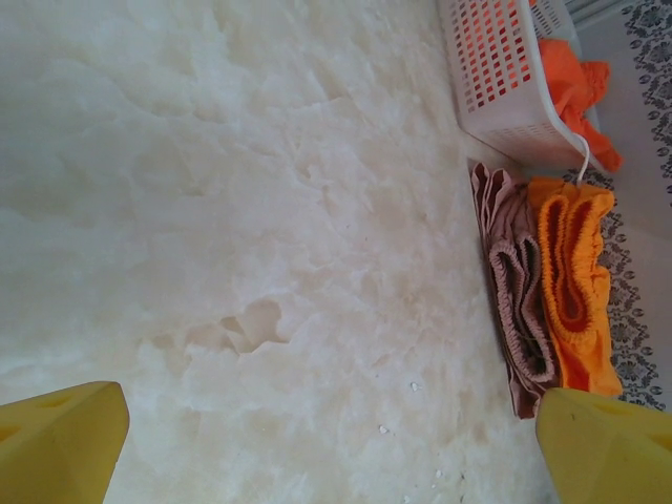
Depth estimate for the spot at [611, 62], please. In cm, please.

66.7cm

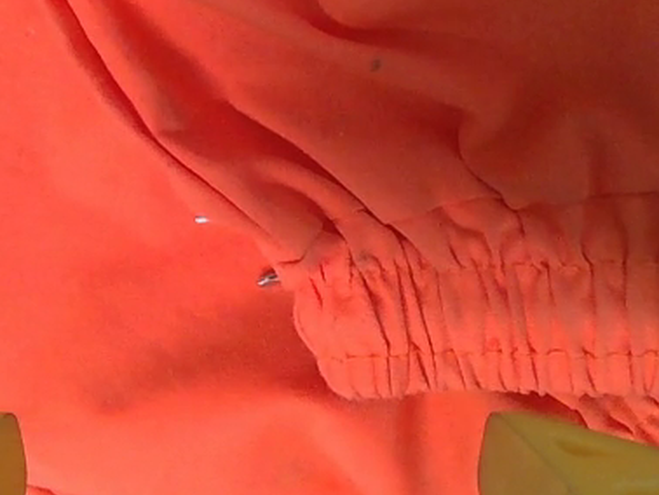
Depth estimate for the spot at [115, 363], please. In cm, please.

19.1cm

